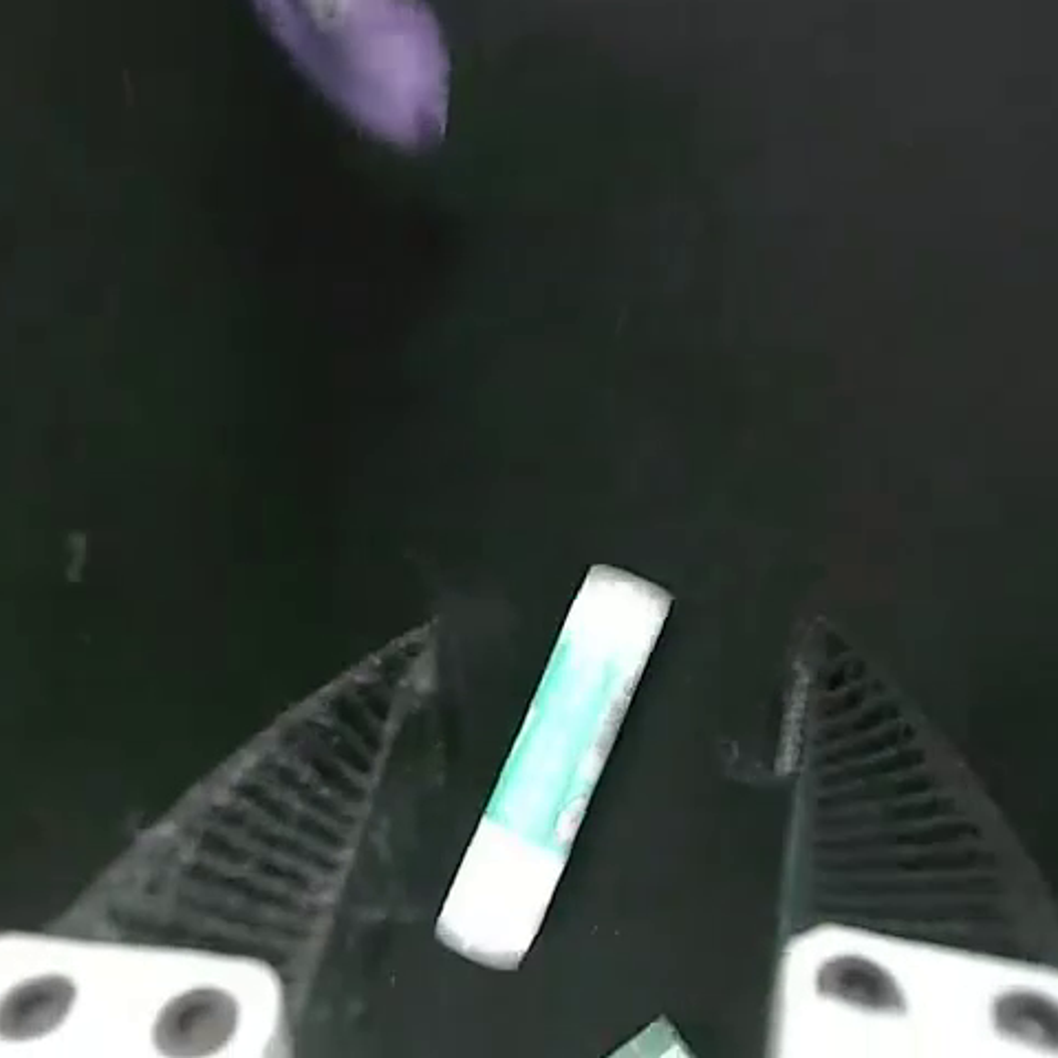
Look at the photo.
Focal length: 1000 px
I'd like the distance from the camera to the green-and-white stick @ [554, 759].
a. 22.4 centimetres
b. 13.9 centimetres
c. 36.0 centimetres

a

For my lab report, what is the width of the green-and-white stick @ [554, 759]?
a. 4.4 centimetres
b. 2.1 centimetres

b

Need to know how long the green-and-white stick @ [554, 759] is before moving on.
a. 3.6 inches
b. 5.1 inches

a

